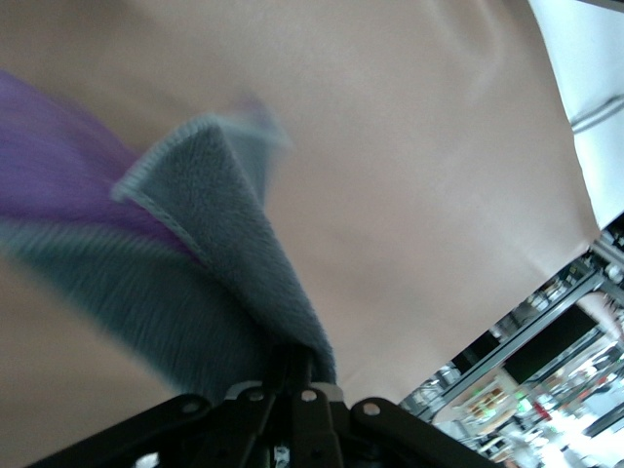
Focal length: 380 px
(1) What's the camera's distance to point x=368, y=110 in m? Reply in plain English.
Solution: Around 0.510 m.
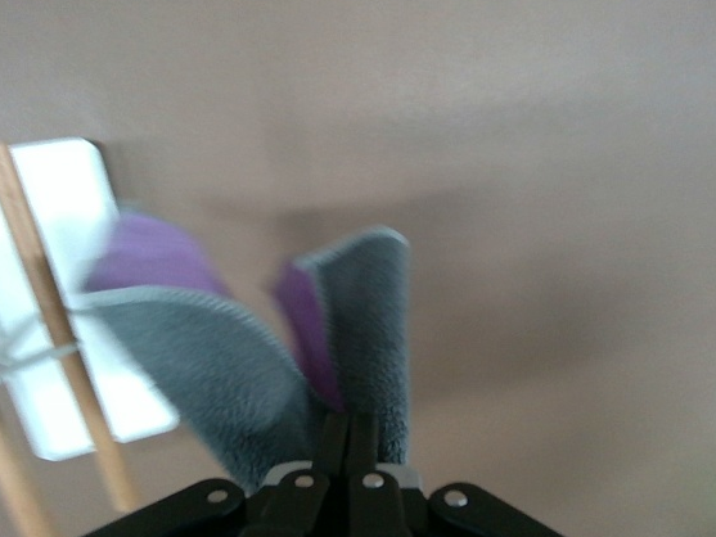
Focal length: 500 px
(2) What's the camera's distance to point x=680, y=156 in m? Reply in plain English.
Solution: Around 0.498 m.
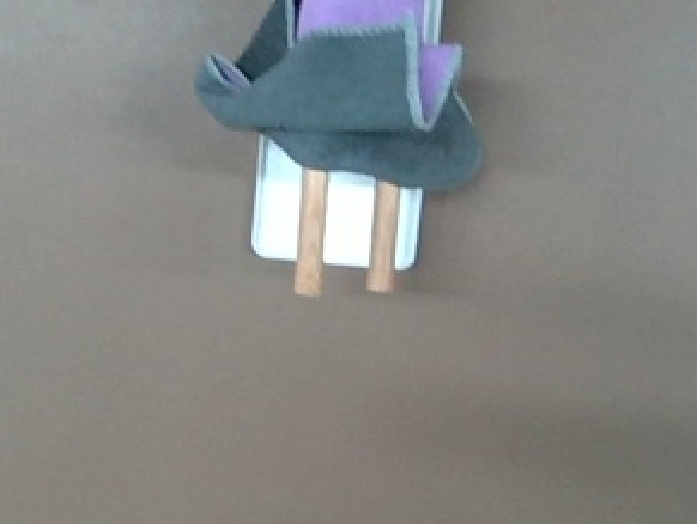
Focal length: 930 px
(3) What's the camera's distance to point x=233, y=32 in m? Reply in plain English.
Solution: Around 0.591 m.
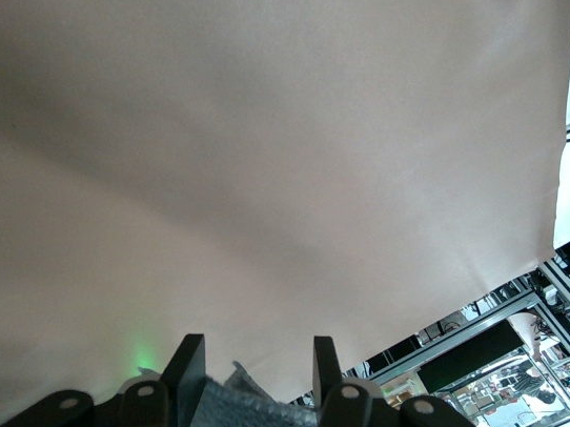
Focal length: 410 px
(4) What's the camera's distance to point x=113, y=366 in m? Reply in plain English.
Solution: Around 0.752 m.
